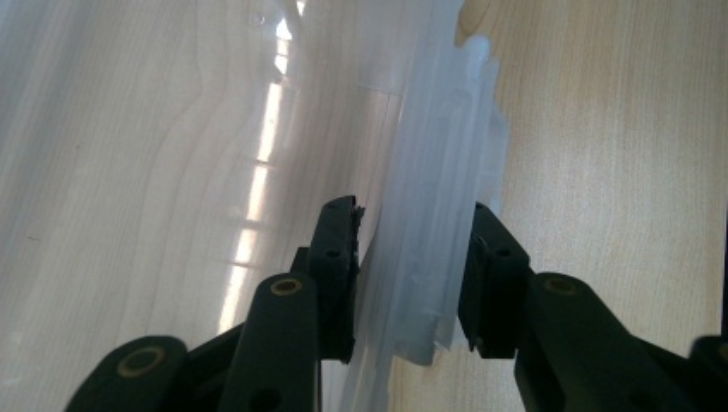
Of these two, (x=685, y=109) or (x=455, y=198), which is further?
(x=685, y=109)

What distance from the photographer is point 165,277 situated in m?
0.16

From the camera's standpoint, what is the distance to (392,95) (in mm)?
172

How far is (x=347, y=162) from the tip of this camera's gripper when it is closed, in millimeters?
63

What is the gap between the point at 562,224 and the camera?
168mm

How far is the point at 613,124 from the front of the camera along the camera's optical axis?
17.4 cm

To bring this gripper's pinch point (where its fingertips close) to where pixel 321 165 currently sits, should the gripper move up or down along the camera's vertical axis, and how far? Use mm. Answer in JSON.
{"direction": "up", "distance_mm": 26}

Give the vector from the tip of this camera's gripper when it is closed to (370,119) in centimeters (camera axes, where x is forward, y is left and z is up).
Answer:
(5.7, 0.7, 4.7)

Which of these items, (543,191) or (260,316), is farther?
(543,191)

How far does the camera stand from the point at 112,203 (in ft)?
0.53

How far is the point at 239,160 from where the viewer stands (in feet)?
0.54

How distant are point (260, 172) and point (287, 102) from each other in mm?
35

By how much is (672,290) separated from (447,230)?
0.530 feet

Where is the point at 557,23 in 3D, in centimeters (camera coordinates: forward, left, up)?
(17.9, -9.3, 8.9)

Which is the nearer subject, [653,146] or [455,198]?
[455,198]

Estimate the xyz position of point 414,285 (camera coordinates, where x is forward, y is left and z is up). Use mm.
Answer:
(67, -9, -14)

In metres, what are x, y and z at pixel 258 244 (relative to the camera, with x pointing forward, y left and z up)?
(0.161, 0.046, -0.017)

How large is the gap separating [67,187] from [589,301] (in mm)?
195

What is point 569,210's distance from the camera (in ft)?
0.56

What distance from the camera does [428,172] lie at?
68 mm

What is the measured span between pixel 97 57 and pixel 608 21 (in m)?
0.24

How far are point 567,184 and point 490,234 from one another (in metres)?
0.11

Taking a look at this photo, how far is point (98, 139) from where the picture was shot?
0.535ft

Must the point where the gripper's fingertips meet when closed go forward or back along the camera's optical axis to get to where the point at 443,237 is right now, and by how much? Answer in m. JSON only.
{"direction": "back", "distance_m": 0.046}

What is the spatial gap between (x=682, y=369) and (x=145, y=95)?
19.8 centimetres
